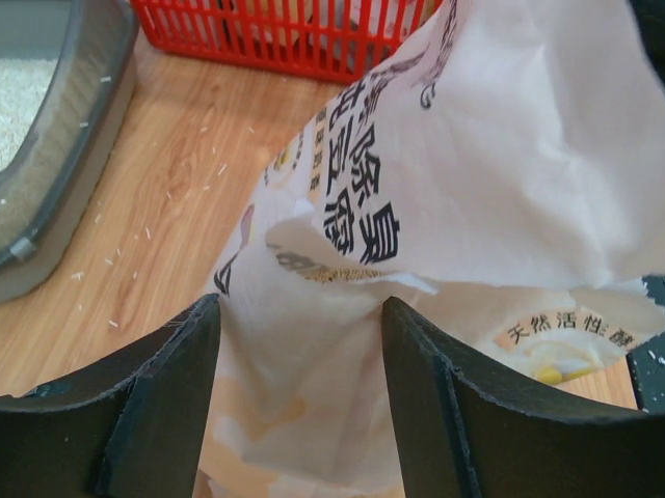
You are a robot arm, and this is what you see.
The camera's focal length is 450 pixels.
What lateral direction should the gripper take to retreat from the red basket near (288,36)?
right
After the gripper moves 71 centimeters in its pointing direction, are the fingertips short of the point level with the red basket near (288,36)? (yes/no)
no
